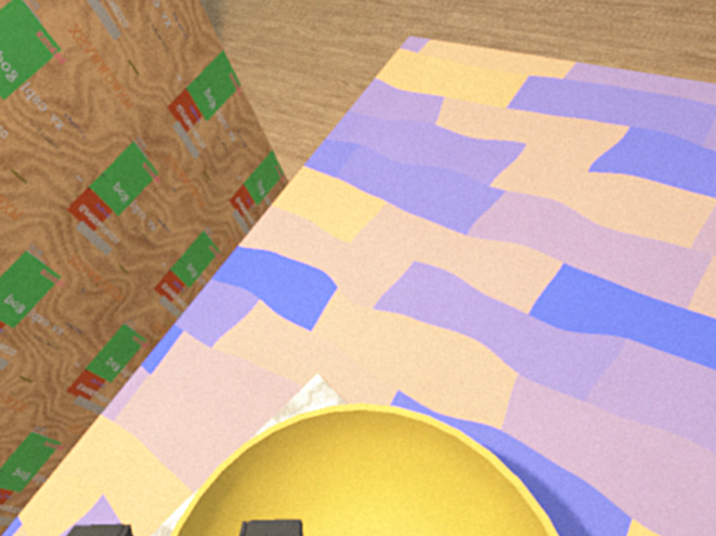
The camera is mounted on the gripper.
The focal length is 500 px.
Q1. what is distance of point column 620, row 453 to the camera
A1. approximately 24.0 cm

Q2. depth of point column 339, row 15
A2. approximately 198.6 cm

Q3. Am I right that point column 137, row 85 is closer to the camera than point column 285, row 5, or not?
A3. yes

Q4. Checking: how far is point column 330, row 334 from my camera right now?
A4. approximately 31.2 cm

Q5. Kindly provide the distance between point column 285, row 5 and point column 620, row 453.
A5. approximately 226.0 cm

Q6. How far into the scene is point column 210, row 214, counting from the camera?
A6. approximately 74.0 cm

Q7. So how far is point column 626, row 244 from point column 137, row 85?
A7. approximately 53.5 cm

